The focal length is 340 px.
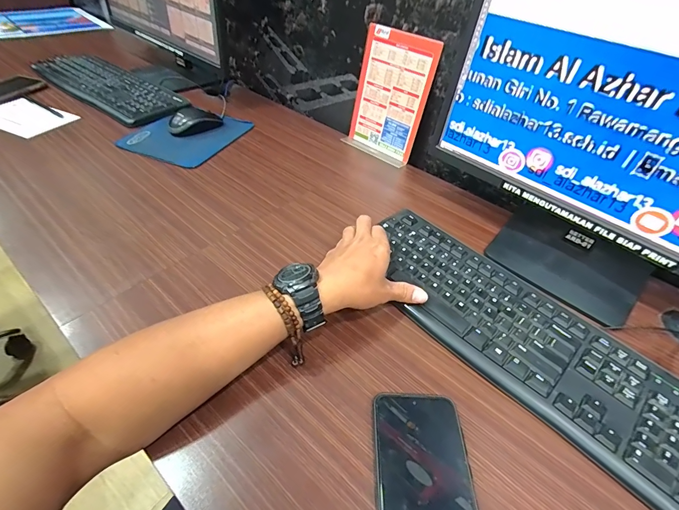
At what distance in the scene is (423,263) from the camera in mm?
457

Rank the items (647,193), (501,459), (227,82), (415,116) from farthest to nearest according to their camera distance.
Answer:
1. (227,82)
2. (415,116)
3. (647,193)
4. (501,459)

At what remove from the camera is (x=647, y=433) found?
0.320 metres

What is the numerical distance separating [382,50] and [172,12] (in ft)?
1.610

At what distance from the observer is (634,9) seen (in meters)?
0.333

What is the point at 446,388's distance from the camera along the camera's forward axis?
355mm

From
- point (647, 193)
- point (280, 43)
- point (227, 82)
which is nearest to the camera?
point (647, 193)

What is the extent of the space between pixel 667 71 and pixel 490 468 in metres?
0.419

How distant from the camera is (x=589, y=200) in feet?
1.425

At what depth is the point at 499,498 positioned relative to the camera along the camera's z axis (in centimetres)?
28.8

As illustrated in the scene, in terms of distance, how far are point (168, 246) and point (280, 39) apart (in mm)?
582

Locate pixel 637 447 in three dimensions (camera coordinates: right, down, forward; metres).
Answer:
(0.269, 0.174, 0.309)

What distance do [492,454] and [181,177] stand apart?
1.941 ft

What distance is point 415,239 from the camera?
1.608 feet

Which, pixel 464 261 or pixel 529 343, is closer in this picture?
pixel 529 343

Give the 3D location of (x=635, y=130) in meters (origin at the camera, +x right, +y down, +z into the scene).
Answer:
(0.324, -0.136, 0.375)

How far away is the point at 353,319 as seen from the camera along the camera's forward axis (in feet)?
1.336

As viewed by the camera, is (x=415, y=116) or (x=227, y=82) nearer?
(x=415, y=116)

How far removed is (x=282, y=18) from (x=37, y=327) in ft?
4.254

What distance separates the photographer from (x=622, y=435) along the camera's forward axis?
0.317 metres

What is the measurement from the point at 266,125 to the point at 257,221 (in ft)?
1.078

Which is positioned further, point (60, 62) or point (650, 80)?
point (60, 62)

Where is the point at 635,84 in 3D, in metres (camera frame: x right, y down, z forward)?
(0.309, -0.177, 0.358)
